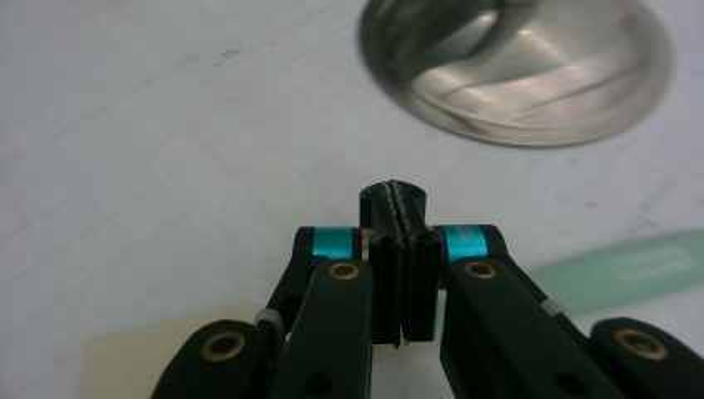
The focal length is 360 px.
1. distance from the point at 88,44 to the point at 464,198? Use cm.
~20.8 cm
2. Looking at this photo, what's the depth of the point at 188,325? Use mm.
It's about 117 mm away.
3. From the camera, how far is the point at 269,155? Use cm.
That's 14.9 cm.
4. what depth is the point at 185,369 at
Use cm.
It's about 4.9 cm away.
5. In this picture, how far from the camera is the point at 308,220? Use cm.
I'd estimate 13.4 cm.
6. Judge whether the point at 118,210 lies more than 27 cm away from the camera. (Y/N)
N
